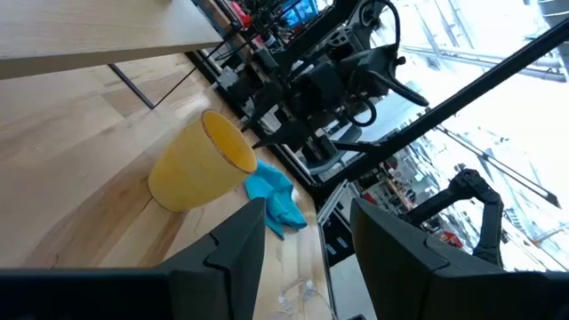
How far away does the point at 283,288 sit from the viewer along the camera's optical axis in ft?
1.390

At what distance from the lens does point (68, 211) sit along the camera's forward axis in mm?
234

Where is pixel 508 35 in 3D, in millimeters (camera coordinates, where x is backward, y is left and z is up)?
(-3036, -2361, 1356)

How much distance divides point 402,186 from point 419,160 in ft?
1.631

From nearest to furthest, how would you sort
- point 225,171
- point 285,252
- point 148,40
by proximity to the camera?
point 148,40, point 225,171, point 285,252

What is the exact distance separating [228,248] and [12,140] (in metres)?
0.270

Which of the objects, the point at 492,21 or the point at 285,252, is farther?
the point at 492,21

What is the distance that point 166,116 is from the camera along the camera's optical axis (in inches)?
17.91

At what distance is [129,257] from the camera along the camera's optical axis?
0.254 m

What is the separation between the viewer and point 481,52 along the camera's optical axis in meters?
3.507

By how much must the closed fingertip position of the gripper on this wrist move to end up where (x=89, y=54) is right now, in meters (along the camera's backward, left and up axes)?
(-0.020, 0.100, 0.068)

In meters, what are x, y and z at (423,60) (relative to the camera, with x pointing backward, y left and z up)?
(-4.202, -2.012, 1.489)

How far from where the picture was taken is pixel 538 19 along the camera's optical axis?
2703 millimetres

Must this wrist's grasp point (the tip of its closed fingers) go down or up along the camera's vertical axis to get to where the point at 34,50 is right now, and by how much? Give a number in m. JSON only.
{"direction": "up", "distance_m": 0.060}

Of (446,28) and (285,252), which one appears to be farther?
(446,28)

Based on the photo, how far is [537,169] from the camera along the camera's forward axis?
10.608 feet

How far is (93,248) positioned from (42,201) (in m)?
0.053

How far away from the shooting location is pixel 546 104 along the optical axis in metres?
2.986

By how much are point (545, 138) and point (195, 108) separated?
3.887 meters

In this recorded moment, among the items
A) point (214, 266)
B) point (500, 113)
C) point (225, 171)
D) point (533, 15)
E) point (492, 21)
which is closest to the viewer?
point (214, 266)

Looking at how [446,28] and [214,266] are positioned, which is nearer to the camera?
[214,266]

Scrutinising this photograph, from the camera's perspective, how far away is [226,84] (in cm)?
74.1

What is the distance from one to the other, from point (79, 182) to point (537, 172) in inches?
167.64

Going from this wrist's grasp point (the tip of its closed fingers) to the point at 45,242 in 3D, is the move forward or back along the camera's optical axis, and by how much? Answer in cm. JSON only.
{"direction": "forward", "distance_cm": 9.8}

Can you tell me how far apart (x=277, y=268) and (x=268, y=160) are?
33.3 cm

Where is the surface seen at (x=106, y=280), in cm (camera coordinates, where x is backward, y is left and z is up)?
(-3.4, 2.2, -1.4)

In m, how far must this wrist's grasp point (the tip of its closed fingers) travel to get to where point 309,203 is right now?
0.697
